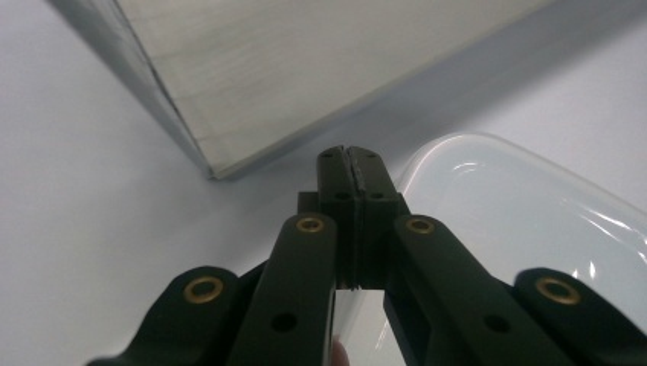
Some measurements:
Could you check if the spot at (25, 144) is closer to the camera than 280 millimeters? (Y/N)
Y
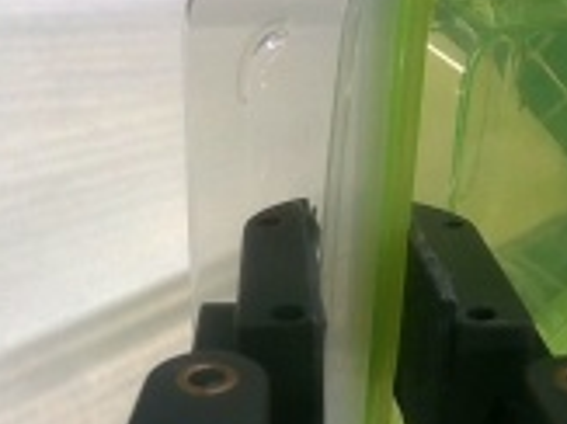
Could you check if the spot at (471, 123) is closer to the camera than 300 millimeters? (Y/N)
Y
